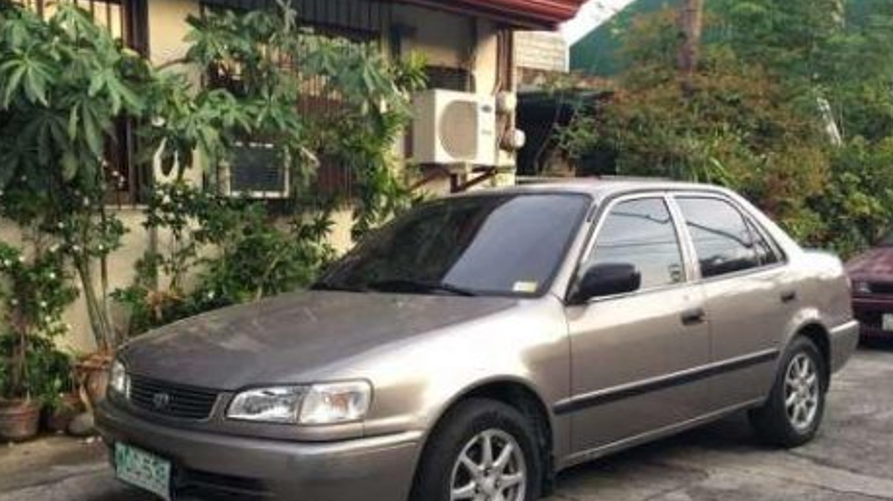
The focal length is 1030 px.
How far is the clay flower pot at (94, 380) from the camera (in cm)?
621.5
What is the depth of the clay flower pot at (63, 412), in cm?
615.6
